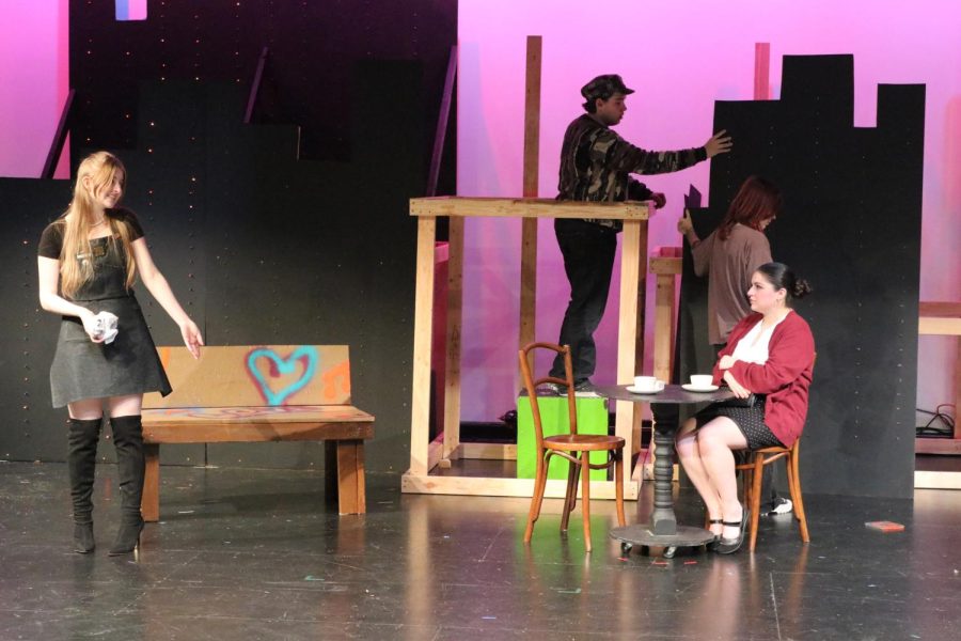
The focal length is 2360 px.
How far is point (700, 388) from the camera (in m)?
9.47
